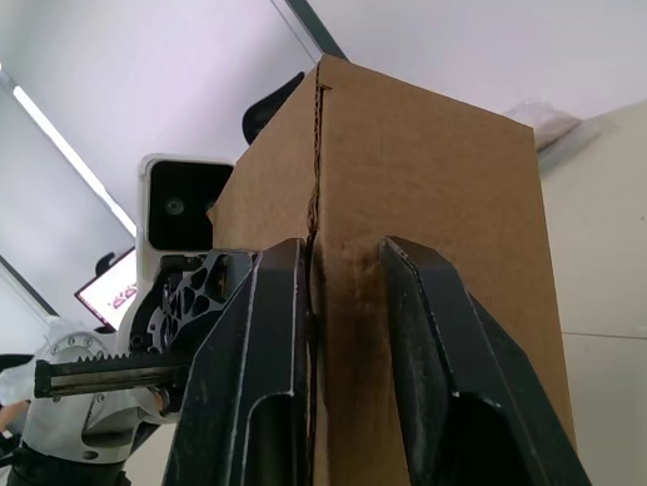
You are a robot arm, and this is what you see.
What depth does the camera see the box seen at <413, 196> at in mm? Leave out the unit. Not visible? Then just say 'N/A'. 114
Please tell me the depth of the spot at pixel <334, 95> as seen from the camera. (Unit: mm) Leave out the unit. 107
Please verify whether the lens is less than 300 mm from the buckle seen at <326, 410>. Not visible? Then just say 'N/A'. N/A
